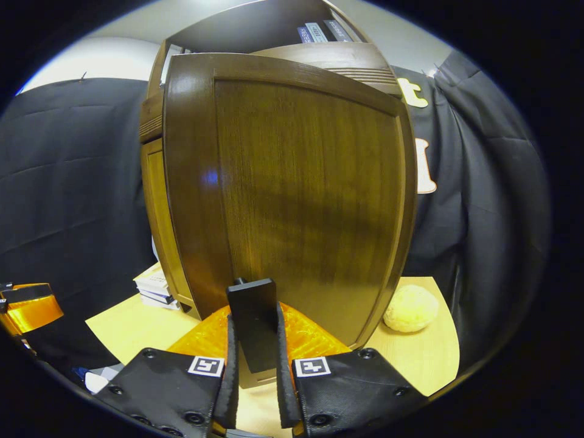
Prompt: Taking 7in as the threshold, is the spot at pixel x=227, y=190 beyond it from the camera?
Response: no

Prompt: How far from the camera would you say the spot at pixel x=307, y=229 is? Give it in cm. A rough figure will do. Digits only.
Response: 17

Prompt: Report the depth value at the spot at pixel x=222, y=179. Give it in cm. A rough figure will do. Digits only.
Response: 12

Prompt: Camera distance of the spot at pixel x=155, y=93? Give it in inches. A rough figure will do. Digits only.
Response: 11

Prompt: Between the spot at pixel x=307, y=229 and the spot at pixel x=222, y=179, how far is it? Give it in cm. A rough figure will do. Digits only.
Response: 9

